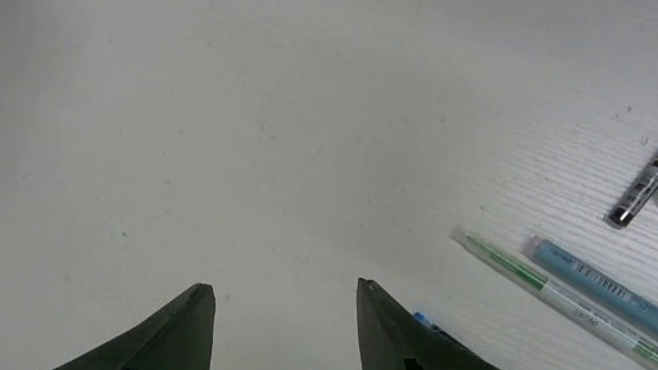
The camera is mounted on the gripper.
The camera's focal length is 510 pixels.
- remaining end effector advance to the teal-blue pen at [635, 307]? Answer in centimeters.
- The teal-blue pen at [635, 307]: 4.2 cm.
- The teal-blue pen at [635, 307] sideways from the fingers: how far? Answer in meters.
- Close to 0.164 m right.
